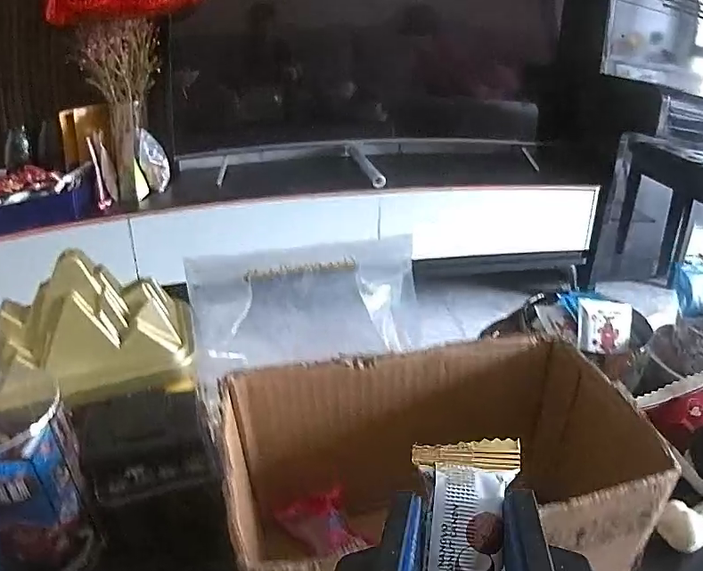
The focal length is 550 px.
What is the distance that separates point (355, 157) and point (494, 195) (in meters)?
0.443

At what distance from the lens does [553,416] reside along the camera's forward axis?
37.6 centimetres

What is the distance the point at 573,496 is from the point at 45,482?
14.99 inches

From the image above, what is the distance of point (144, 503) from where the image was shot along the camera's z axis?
361mm

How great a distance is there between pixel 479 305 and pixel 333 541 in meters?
1.320

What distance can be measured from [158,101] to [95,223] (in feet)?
1.328

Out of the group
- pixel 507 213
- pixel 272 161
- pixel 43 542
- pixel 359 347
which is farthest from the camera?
pixel 272 161

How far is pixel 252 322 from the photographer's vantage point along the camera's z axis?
48.4 centimetres

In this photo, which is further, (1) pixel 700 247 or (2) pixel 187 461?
(1) pixel 700 247

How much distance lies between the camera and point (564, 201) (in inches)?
59.04

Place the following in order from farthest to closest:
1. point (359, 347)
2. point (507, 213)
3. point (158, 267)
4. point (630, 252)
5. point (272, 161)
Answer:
1. point (630, 252)
2. point (272, 161)
3. point (507, 213)
4. point (158, 267)
5. point (359, 347)

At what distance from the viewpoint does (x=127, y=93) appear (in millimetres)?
1383

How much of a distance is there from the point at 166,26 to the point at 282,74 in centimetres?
37.3

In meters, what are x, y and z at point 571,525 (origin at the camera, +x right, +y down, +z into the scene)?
(0.105, 0.117, 0.233)

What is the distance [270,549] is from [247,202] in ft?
3.540

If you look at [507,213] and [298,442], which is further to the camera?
[507,213]

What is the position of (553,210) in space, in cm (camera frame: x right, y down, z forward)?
(57.8, -23.0, 151.1)

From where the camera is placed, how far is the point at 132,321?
0.446m

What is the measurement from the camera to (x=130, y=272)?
1351mm

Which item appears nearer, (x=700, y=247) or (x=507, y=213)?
(x=507, y=213)

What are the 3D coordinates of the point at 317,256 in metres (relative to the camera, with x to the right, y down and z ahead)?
(-0.030, -0.025, 0.475)

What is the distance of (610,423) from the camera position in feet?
1.016

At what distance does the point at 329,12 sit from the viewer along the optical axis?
4.718 feet
